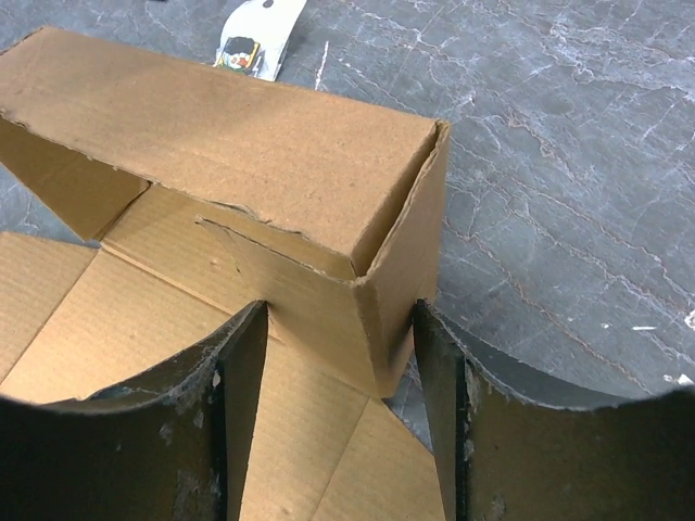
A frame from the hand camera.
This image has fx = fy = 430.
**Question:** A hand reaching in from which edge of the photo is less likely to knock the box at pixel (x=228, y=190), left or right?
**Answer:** Right

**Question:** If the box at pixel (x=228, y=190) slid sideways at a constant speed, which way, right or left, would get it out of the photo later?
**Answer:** Right

